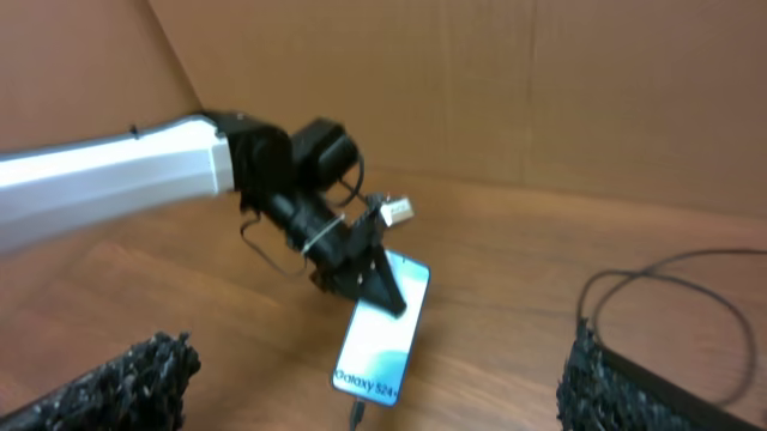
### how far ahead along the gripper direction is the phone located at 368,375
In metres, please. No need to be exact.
About 0.22 m

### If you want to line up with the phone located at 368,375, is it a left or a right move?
Left

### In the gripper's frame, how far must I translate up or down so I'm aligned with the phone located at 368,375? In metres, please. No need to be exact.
Down 0.25 m

